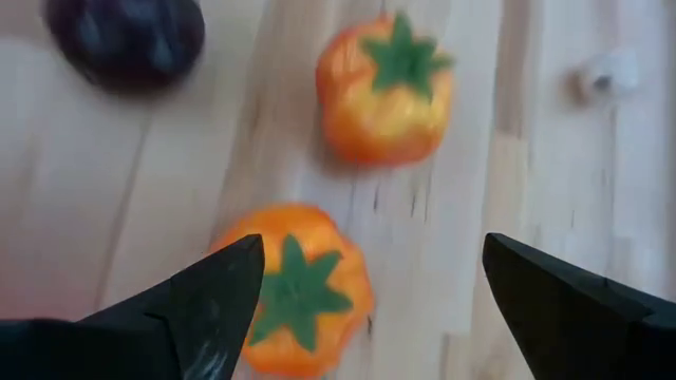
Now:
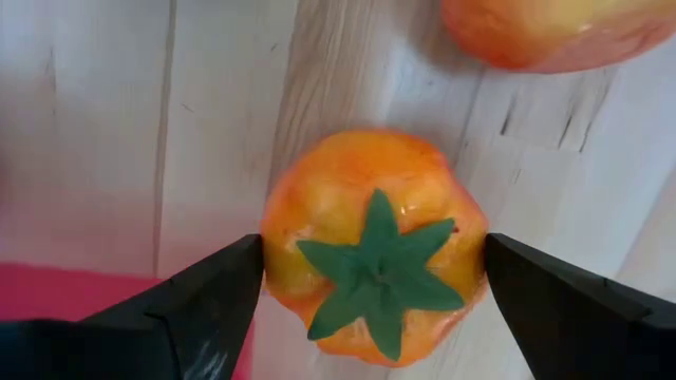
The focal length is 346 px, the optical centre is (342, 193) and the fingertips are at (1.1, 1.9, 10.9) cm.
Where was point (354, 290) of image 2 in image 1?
[278, 303]
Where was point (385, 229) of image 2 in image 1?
[297, 259]
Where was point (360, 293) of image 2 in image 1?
[283, 305]
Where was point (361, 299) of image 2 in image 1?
[284, 309]
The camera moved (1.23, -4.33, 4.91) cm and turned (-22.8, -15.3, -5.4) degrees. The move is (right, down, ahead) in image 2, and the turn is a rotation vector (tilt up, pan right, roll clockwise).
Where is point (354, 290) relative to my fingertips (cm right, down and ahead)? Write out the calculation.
Same point in image 1: (278, 303)
Lens distortion: small
Corrected for the turn = (278, 303) rotated by (22.8, 15.3, 5.4) degrees = (370, 159)
Parallax in y = 159 - 290 = -131 px
Pixels from centre = 159 - 193 = -34 px
Depth = (focal length * move down - pixels from centre * move ahead) / parallax = (346 * (-4.33) - (-34) * 4.91) / (-131) = (-1498.18 - (-166.94)) / (-131) = -1331.24 / (-131) = 10.2 cm
Right of the camera = (x - centre x) * depth / focal length = (354 - 342) * 10.2 / 346 = 0.4 cm
Down from the camera = (y - centre y) * depth / focal length = (290 - 193) * 10.2 / 346 = 2.9 cm
From the fingertips = (right, down, depth) - fingertips = (0.4, 2.9, 10.2) - (1.1, 1.9, 10.9) = (-0.7, 1.0, -0.7) cm
Between the fingers? yes
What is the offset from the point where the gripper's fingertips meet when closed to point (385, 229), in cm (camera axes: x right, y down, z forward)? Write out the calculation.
Same point in image 1: (297, 259)
Lens distortion: small
Corrected for the turn = (297, 259) rotated by (22.8, 15.3, 5.4) degrees = (392, 119)
Parallax in y = 119 - 229 = -110 px
Pixels from centre = 119 - 193 = -74 px
Depth = (focal length * move down - pixels from centre * move ahead) / parallax = (346 * (-4.33) - (-74) * 4.91) / (-110) = (-1498.18 - (-363.34)) / (-110) = -1134.84 / (-110) = 10.3 cm
Right of the camera = (x - centre x) * depth / focal length = (385 - 342) * 10.3 / 346 = 1.3 cm
Down from the camera = (y - centre y) * depth / focal length = (229 - 193) * 10.3 / 346 = 1.1 cm
From the fingertips = (right, down, depth) - fingertips = (1.3, 1.1, 10.3) - (1.1, 1.9, 10.9) = (0.2, -0.8, -0.6) cm
Between the fingers? yes
